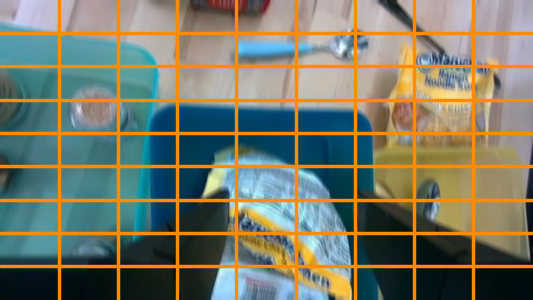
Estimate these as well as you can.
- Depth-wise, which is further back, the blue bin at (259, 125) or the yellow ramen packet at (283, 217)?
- the blue bin
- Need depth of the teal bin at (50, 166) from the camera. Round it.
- 23 cm
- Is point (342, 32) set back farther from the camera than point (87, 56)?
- yes
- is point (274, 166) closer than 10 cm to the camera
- no
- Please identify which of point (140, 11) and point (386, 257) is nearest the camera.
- point (386, 257)
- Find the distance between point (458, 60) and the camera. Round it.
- 30 cm
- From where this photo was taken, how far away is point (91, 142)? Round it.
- 24 cm
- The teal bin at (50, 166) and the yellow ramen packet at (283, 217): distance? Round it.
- 21 cm
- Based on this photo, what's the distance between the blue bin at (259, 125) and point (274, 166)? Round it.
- 7 cm
